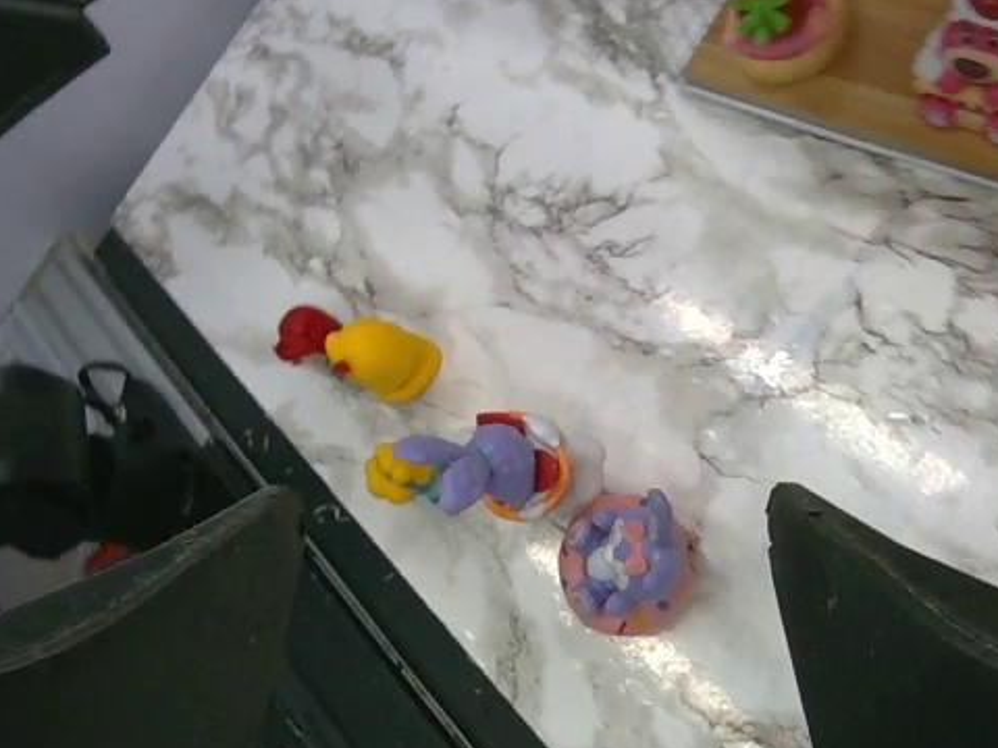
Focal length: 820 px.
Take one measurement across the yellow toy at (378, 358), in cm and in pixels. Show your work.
Actual size ≈ 8.9 cm
Edge pixels: (283, 318), (431, 380)
Size in the image = √((431 - 283)² + (380 - 318)²) = 160 px
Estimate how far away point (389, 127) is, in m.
0.52
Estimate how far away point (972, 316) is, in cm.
33.4
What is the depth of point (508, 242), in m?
0.45
